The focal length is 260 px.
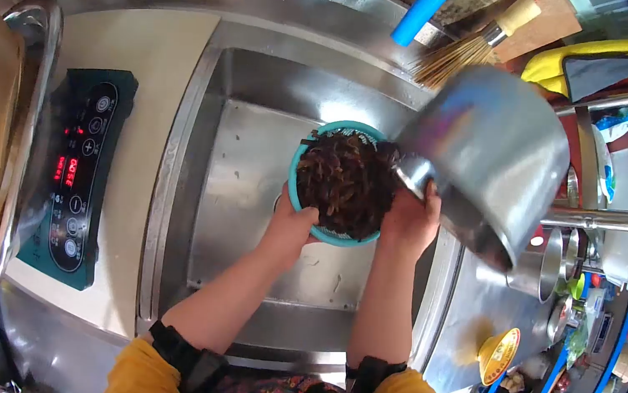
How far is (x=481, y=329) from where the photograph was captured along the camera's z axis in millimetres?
535

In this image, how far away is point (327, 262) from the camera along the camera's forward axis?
880mm

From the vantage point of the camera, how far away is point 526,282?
487mm

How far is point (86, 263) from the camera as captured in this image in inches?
9.27

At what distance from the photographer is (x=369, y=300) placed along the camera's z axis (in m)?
0.33

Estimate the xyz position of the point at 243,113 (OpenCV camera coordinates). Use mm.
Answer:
(-178, -214, 617)

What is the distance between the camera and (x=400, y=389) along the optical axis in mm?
240

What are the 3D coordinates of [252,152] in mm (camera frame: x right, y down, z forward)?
(-153, -113, 627)

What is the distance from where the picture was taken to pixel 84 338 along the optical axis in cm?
41.1

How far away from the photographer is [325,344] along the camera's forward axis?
0.65 m

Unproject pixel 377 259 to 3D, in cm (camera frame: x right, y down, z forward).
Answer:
(8.8, 8.5, 33.8)

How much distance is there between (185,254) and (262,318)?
24.7 cm

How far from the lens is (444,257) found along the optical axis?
1.593ft
